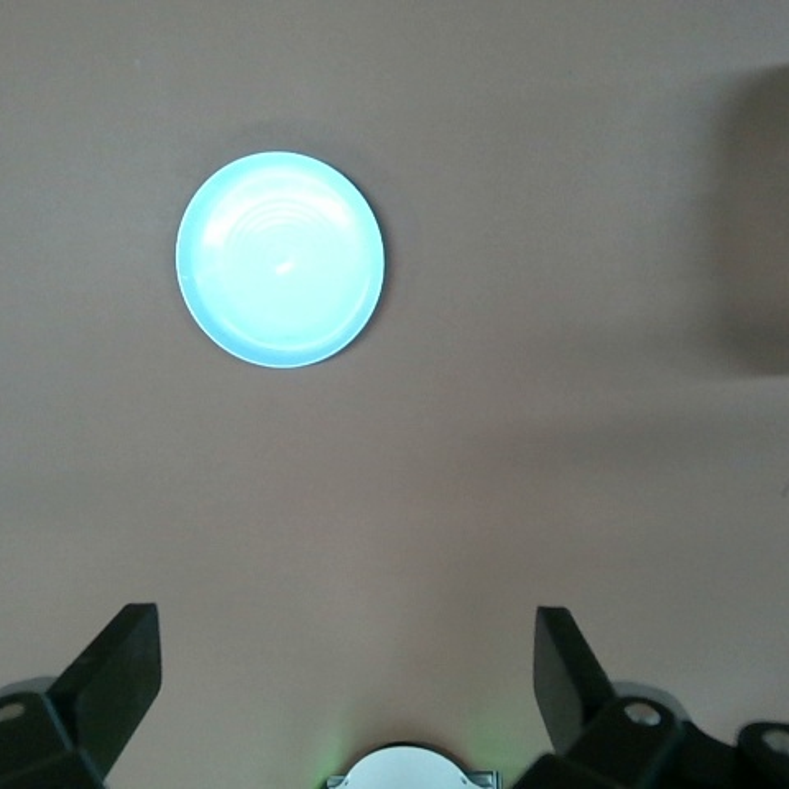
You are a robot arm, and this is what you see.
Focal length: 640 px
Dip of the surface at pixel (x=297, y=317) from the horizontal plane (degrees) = 1
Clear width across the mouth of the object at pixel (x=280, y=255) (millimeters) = 173
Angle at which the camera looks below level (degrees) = 77
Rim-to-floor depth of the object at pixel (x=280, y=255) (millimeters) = 11
